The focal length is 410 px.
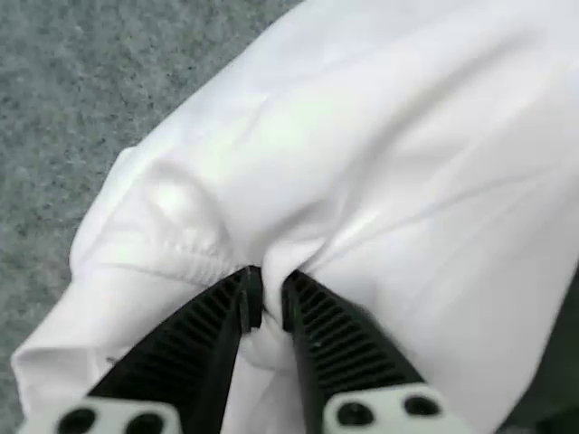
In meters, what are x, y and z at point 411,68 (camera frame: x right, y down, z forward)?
(0.032, -0.035, 0.100)

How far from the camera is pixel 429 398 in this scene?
0.252ft

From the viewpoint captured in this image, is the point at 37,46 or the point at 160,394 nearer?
the point at 160,394

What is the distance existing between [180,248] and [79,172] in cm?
4.0

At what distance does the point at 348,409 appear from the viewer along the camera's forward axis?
7.5 cm

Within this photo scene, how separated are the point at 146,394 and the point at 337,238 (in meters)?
0.06

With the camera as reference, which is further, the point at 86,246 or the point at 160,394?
the point at 86,246

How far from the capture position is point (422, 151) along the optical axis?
0.349 ft

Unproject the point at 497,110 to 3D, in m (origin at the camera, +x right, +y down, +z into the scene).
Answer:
(0.055, -0.026, 0.105)

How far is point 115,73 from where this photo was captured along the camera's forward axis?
0.392ft

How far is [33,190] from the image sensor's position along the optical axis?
12.3 centimetres

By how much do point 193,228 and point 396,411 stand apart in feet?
0.21

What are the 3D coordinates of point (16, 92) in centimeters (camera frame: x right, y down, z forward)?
(-7.8, -3.5, 12.2)

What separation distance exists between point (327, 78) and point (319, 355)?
0.216 ft

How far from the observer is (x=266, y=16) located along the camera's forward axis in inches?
4.58

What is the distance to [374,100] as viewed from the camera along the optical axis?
0.330 feet

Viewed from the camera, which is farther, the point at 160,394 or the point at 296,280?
the point at 296,280

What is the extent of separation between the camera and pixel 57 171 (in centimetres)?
12.2

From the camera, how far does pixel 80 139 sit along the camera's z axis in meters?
0.12

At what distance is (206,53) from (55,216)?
0.07 metres

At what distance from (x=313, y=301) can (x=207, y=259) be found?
31 millimetres
